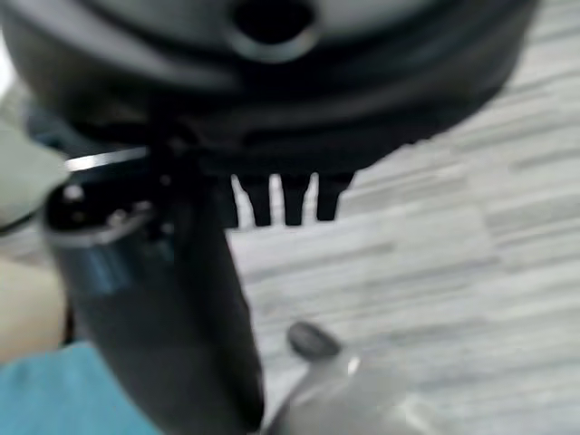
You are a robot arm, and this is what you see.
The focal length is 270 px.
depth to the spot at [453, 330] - 53.3 cm
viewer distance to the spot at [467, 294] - 54.6 cm
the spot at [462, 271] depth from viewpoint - 55.9 cm
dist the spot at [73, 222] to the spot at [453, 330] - 63.0 cm
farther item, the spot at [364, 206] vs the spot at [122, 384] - the spot at [364, 206]
